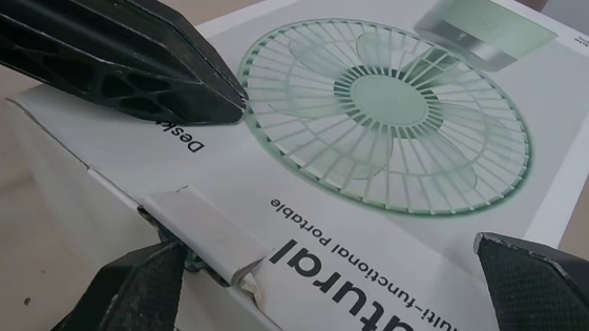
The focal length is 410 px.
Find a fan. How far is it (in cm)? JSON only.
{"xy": [363, 106], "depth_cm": 14.3}
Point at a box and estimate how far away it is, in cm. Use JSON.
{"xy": [426, 112], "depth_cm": 14.7}
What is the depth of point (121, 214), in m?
0.109
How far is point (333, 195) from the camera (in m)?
0.116
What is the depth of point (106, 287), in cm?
6.9
